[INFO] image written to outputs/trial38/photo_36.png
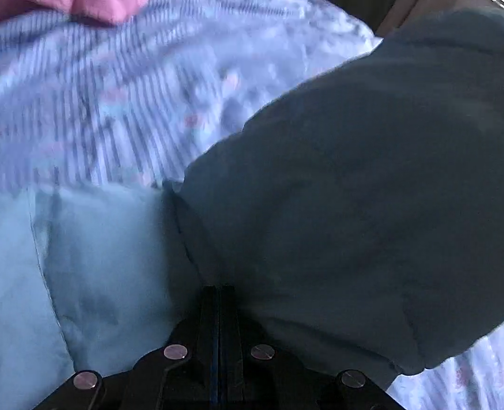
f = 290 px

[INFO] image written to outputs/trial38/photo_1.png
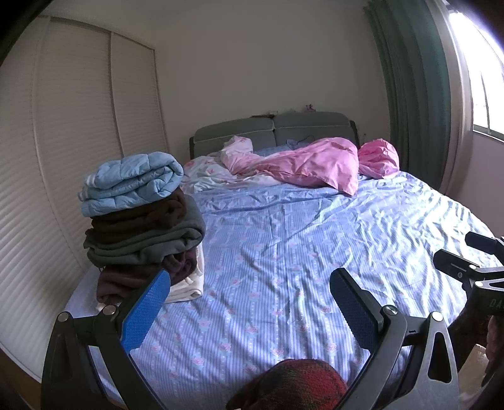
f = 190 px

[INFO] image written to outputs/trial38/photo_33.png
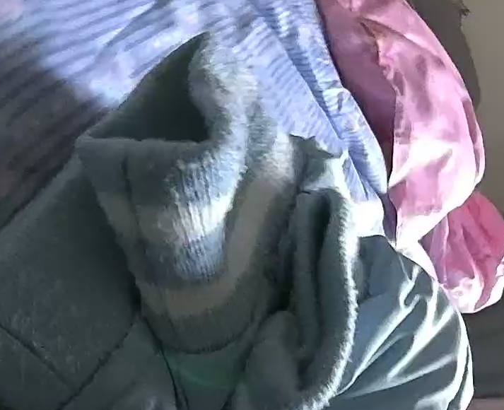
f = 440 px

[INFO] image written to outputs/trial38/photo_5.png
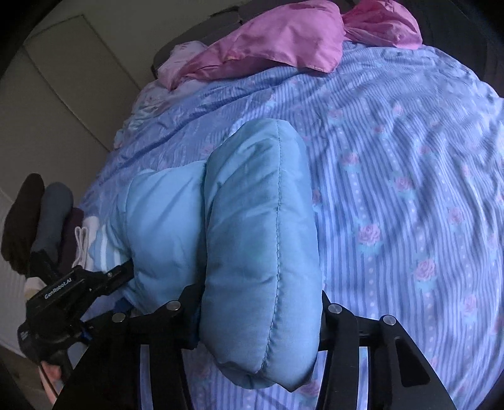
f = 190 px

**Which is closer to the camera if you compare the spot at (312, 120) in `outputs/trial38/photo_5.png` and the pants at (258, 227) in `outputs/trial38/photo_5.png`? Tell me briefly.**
Looks like the pants at (258, 227) in `outputs/trial38/photo_5.png`.

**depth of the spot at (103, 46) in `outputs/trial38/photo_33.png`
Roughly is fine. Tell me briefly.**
Around 183 mm.

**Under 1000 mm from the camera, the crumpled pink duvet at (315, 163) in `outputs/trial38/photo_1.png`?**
Yes

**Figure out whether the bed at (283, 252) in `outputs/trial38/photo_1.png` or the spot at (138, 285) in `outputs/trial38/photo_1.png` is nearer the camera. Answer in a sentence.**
The spot at (138, 285) in `outputs/trial38/photo_1.png` is in front.

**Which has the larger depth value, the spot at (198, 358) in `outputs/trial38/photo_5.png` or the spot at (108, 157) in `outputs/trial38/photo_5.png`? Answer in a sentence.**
The spot at (108, 157) in `outputs/trial38/photo_5.png` is the more distant one.

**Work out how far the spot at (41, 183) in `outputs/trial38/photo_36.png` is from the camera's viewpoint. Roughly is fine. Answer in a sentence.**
It's 132 mm away.

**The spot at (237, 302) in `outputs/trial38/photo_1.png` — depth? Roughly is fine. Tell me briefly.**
Looks like 404 mm.

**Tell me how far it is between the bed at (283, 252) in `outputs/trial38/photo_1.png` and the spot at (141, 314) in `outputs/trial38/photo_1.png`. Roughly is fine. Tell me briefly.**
Just about 475 mm.

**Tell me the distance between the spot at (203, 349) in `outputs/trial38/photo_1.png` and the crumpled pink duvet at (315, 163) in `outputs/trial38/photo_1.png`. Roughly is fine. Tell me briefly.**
About 831 mm.

